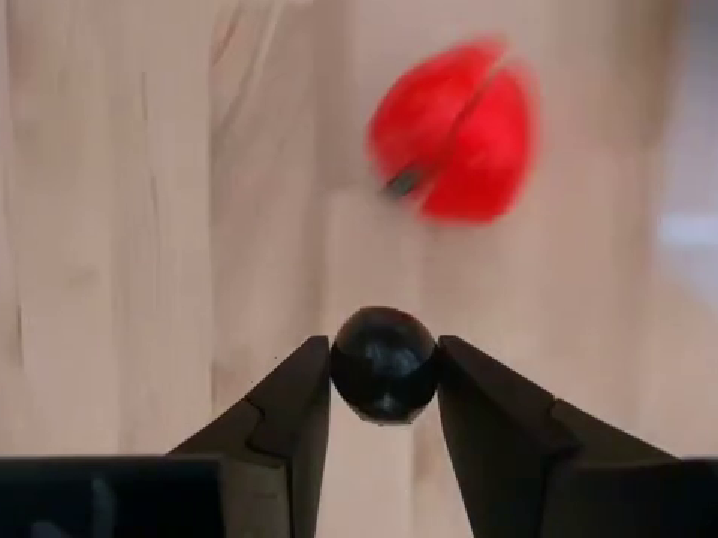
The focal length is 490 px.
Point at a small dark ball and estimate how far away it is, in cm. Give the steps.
Location: (383, 348)
Endpoints: (384, 308), (384, 423)
Apparent size = 423 - 308 = 115 px
Physical size ~ 2.3 cm
Depth = focal length * physical size / apparent size = 490 * 2.3 / 115 = 9.8 cm
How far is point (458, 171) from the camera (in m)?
0.153
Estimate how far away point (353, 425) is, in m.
0.207
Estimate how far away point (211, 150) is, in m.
0.200
